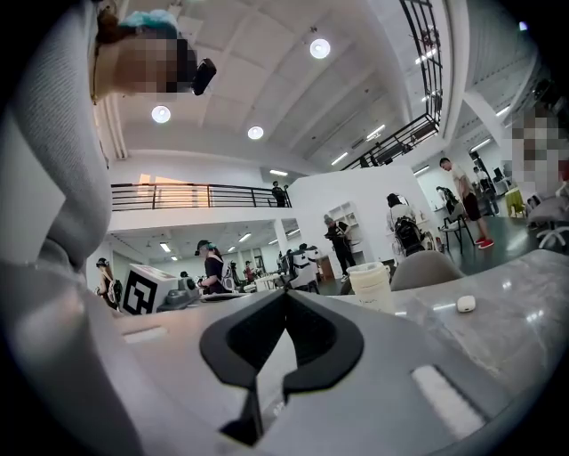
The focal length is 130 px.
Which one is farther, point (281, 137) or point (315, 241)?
point (281, 137)

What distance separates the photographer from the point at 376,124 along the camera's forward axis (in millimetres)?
5239

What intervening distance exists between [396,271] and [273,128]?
6167 mm

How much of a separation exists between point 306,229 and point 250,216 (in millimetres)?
1914

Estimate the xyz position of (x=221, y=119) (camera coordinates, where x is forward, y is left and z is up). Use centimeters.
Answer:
(385.3, 240.7, 376.4)

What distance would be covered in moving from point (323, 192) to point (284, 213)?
1.60 metres

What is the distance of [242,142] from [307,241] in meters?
4.70

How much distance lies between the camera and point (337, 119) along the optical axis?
5.02 m

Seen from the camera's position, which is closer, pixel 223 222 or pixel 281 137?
pixel 223 222

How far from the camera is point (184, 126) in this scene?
11.268 feet

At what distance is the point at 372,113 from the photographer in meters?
4.64

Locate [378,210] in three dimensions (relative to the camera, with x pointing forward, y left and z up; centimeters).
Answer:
(287.2, -216.4, 31.4)

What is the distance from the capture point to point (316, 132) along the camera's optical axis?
556.7 cm

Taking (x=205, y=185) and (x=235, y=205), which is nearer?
(x=205, y=185)

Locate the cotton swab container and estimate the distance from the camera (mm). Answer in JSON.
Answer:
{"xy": [370, 285], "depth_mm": 248}

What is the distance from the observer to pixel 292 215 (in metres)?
5.06

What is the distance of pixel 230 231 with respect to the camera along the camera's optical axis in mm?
4655

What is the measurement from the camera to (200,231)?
3867 mm
